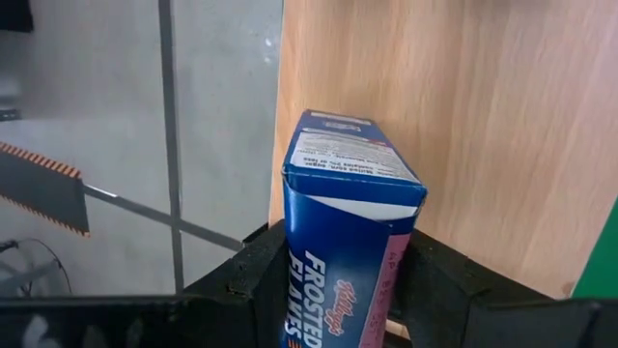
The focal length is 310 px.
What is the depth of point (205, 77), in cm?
136.0
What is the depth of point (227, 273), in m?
0.067
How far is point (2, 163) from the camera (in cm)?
226.7
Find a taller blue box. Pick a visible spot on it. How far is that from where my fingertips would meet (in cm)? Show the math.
Where the fingertips would meet: at (340, 231), depth ≈ 11.0 cm
Taller blue box: at (354, 192), depth ≈ 7.4 cm
Forward = object depth - fingertip depth = 7.4 - 11.0 = -3.6 cm
Right of the fingertips ≈ 0.0 cm
Down from the fingertips ≈ -1.5 cm
Distance = √(forward² + right² + down²) = √((-3.6)² + 0.0² + (-1.5)²) = 3.9 cm
